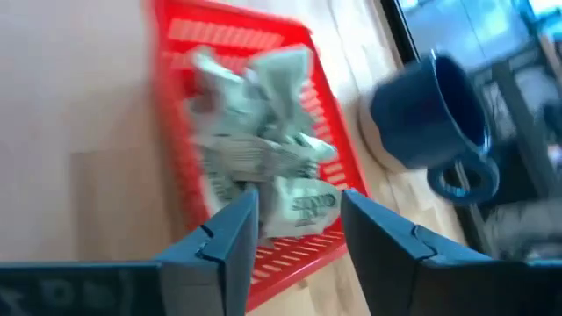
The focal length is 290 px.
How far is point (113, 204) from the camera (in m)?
0.149
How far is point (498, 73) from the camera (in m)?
2.480
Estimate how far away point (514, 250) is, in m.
2.489
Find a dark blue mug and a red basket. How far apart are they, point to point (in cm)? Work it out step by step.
Dark blue mug: at (424, 127), depth ~ 24.8 cm
Red basket: at (241, 32), depth ~ 17.9 cm
Offset in the image plane ~ 16.0 cm
Depth offset = 24.8 - 17.9 = 6.9 cm
Straight-line distance = sqrt(offset in the image plane**2 + depth offset**2) = sqrt(16.0**2 + 6.9**2) = 17.4 cm
